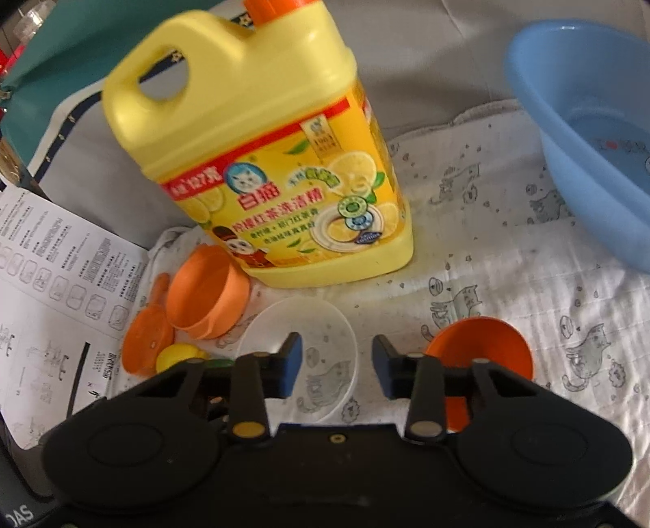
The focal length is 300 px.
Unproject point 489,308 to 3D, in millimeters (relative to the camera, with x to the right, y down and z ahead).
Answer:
(105, 28, 188)

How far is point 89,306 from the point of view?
0.380 metres

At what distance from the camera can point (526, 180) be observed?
222mm

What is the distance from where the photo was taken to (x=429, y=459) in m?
0.047

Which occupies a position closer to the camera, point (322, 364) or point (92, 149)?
point (322, 364)

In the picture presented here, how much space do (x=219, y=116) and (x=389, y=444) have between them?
149 mm

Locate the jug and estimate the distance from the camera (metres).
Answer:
[264,163], 0.150 metres

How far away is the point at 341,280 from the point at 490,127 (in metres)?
0.198

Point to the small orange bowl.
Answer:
(479,345)

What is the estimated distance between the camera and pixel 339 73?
11.8 centimetres

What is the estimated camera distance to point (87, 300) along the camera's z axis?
0.381 metres

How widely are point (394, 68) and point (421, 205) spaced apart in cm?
13.7

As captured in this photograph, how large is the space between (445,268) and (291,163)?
137 mm

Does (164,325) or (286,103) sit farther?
(164,325)

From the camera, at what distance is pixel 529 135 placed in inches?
8.51

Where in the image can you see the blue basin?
(589, 142)

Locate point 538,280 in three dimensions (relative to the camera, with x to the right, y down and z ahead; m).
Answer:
(0.144, 0.008, 0.181)

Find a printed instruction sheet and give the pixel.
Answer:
(49, 293)

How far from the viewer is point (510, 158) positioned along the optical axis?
227 millimetres

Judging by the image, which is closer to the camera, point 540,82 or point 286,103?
point 286,103

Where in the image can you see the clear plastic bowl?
[317, 325]

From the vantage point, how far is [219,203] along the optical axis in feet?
0.583
